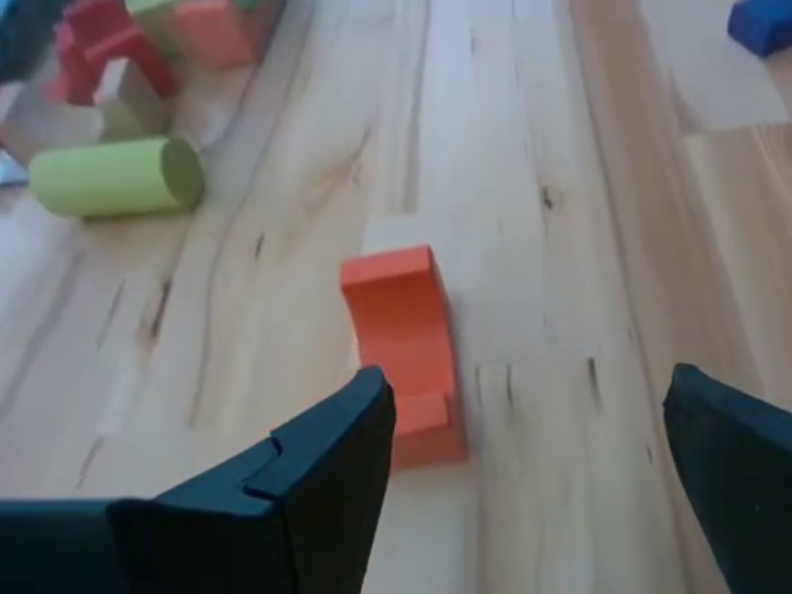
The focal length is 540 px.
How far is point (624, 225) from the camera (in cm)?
19.9
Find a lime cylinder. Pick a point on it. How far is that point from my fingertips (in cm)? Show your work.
Where the fingertips would meet: at (528, 396), depth ≈ 11.0 cm
Lime cylinder: at (122, 179), depth ≈ 21.8 cm
Ahead = object depth − fingertip depth = 21.8 − 11.0 = 10.8 cm
Right of the fingertips ≈ -15.7 cm
Down from the fingertips ≈ -7.0 cm
Distance = √(ahead² + right² + down²) = √(10.8² + (-15.7)² + (-7.0)²) = 20.3 cm
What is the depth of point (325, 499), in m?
0.070
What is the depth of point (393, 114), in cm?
25.1
